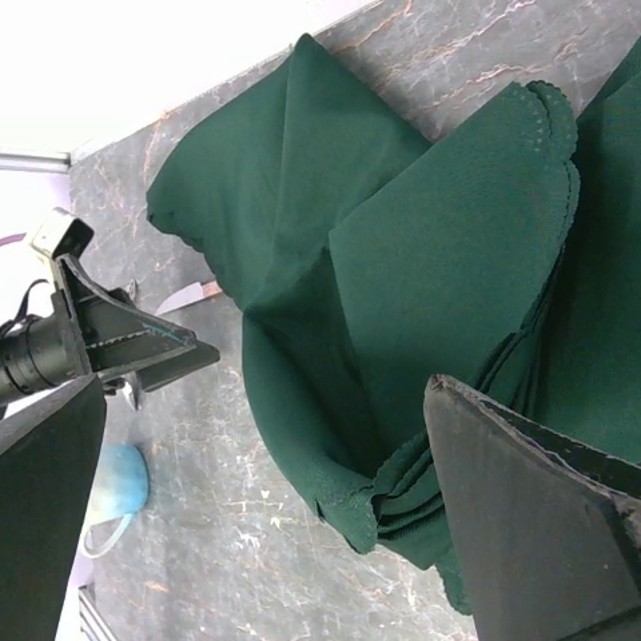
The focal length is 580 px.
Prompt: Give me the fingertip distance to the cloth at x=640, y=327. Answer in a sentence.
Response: From the fingertips, the distance to the cloth at x=640, y=327 comes to 141mm.

